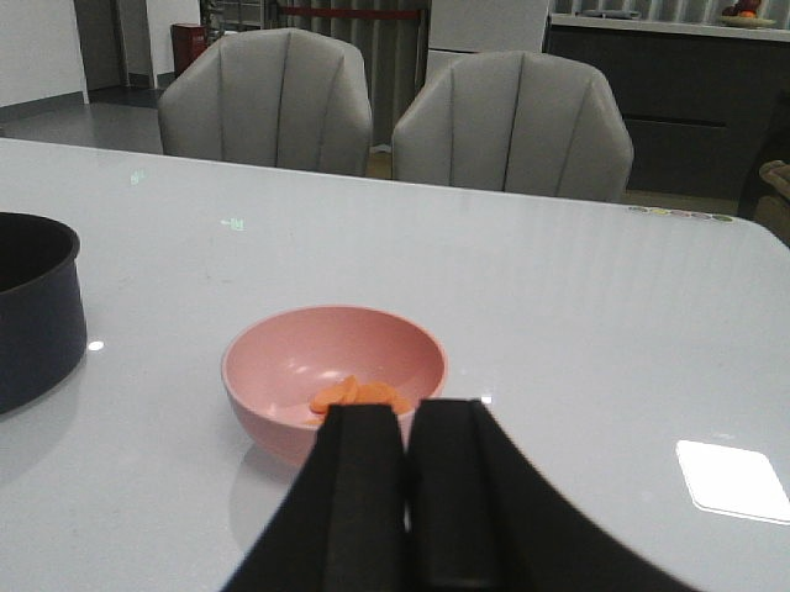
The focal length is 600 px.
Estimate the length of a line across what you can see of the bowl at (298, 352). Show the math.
True span ≈ 13.8 cm
Opposite edges: (231, 403), (443, 350)
Span in the image = √((443 - 231)² + (403 - 350)²) = 219 px
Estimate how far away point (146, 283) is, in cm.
57.7
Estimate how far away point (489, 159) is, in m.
1.324
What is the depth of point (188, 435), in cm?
38.8
